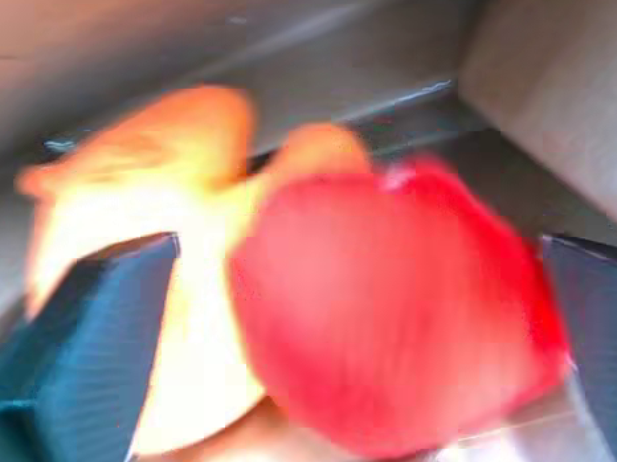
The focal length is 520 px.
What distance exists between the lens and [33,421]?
0.060 metres

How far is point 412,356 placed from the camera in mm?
112

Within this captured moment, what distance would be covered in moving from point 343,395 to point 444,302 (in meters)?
0.030

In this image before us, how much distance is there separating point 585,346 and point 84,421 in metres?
0.078

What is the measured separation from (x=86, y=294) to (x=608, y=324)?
7.8 cm

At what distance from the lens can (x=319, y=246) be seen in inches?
4.74

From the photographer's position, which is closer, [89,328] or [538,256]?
[89,328]

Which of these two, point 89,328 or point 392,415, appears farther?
point 392,415

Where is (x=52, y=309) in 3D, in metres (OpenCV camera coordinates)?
(-0.034, 0.010, 0.071)

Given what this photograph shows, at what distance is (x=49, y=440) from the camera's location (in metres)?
0.062

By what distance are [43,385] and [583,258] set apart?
3.26 inches

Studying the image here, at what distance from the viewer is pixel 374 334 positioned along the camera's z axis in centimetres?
11.4

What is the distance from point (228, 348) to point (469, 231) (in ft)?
0.231

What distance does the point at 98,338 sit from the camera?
2.80 inches

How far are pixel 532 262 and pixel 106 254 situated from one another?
8.3cm

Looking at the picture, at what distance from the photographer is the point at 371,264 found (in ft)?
0.379

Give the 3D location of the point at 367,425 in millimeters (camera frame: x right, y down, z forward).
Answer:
(13, 44, 116)

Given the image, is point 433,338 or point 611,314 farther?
point 433,338

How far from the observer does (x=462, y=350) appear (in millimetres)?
109

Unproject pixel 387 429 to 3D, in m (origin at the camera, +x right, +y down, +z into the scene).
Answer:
(0.018, 0.044, 0.115)

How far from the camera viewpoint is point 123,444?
0.079 m
